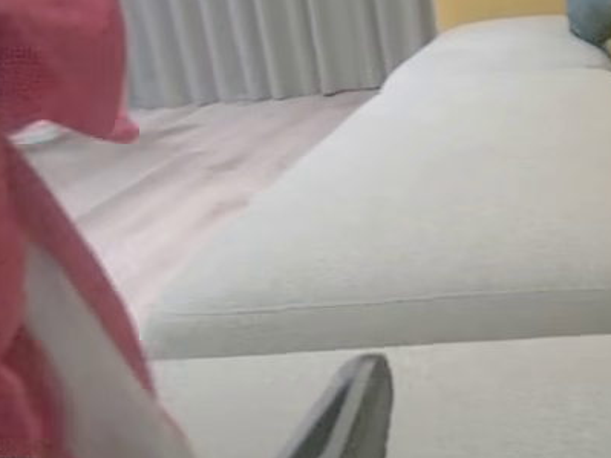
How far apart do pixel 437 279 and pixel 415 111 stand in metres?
0.662

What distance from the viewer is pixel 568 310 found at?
0.611 meters

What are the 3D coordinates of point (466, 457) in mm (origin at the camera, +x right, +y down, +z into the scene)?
(74, 109, 350)

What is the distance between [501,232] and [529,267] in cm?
6.6

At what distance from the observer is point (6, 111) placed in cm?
21.8

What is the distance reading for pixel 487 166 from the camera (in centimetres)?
88.1

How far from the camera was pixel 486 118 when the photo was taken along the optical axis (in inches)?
44.47

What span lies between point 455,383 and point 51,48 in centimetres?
29.2

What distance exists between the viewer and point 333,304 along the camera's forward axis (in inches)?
27.01

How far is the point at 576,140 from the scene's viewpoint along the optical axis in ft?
3.163

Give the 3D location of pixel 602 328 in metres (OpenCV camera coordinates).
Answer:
(0.246, 0.082, 0.601)

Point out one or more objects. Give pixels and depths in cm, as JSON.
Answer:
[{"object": "light wood floor", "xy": [195, 161], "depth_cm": 295.0}]

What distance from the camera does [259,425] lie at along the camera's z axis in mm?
437

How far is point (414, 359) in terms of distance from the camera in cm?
47.3
